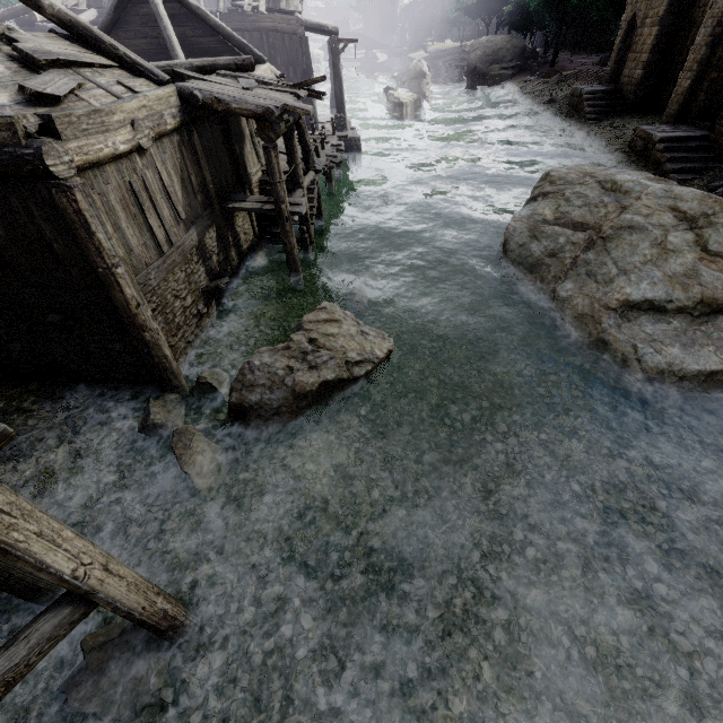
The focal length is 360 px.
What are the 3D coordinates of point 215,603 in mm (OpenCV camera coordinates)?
(-2355, 3901, 5820)

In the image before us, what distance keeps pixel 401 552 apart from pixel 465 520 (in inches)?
53.6

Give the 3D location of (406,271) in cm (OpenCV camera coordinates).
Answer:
(168, -338, 1359)

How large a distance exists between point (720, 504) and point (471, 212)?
1452 cm

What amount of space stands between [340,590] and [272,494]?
2.19 meters

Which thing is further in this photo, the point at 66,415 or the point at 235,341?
the point at 235,341

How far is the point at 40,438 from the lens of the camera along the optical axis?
7770 millimetres

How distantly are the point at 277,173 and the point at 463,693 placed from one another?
11.9 metres

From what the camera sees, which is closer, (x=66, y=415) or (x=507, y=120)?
(x=66, y=415)

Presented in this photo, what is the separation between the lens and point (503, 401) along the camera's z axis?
8.82 metres

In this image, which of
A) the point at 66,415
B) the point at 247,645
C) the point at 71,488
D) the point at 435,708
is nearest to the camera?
the point at 435,708

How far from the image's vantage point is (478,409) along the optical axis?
8680 millimetres

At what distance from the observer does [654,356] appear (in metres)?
8.07

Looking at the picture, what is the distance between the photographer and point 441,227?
16.3 meters

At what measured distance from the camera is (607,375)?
896cm

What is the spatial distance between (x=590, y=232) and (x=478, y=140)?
821 inches

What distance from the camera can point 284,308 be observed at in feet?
38.6

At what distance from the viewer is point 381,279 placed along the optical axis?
43.4ft

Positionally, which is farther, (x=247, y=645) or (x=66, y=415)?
(x=66, y=415)

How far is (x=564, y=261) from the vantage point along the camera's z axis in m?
10.6

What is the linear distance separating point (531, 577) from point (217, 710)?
198 inches

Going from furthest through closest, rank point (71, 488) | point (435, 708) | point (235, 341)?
1. point (235, 341)
2. point (71, 488)
3. point (435, 708)

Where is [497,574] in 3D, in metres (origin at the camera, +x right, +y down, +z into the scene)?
(2.28, 3.57, 6.07)
